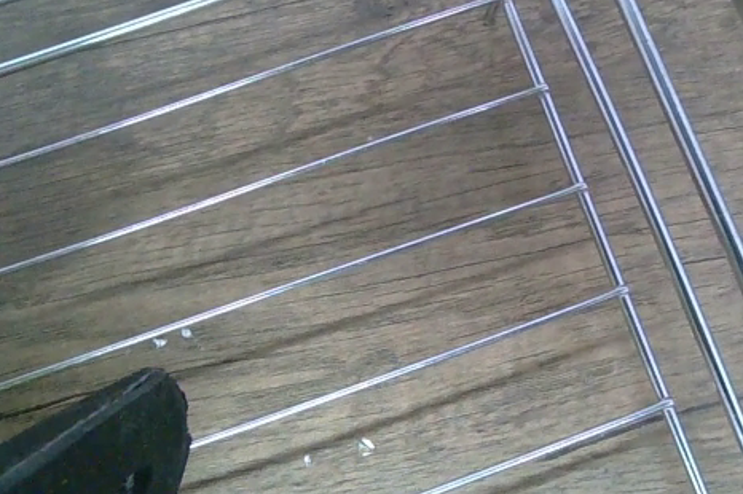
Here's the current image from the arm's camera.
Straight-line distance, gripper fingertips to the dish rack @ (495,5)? 0.147 m
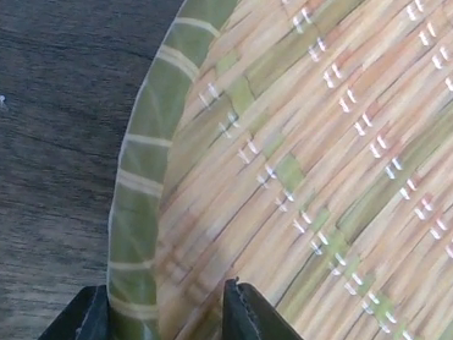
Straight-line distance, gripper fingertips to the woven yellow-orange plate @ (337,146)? 0.064 m
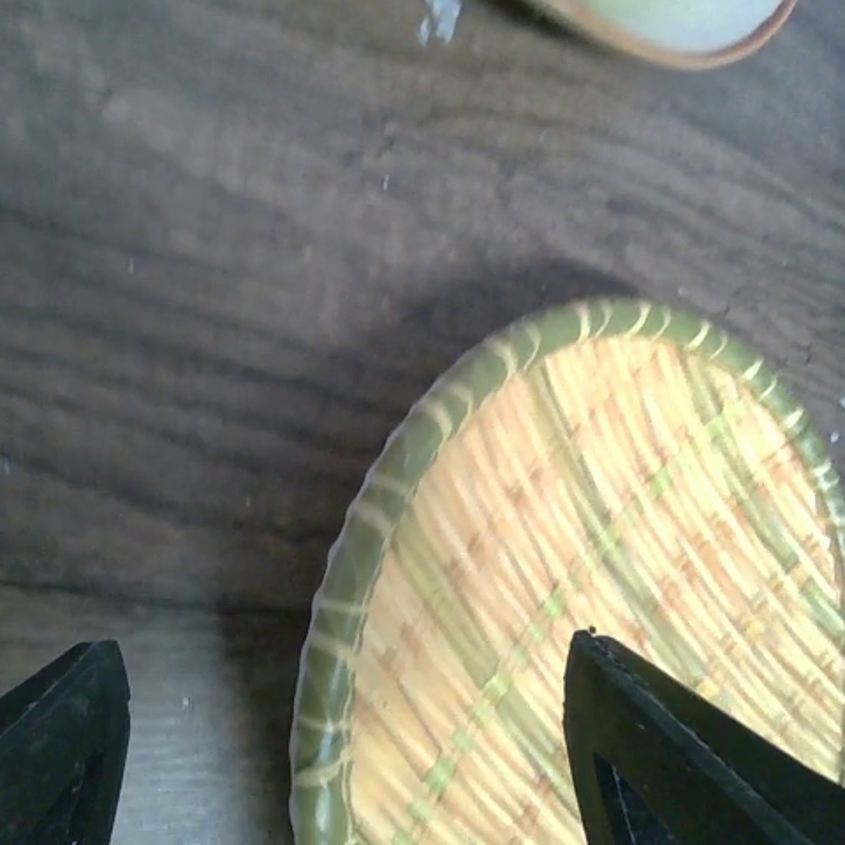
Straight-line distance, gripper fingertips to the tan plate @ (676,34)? 0.167 m
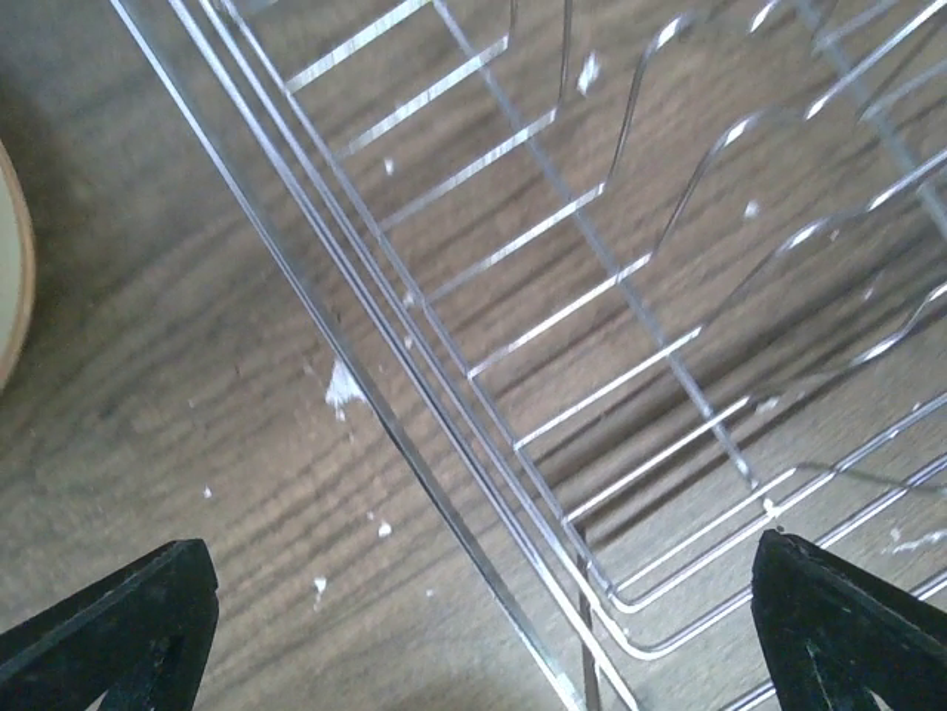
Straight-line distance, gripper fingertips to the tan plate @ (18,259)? 0.203 m
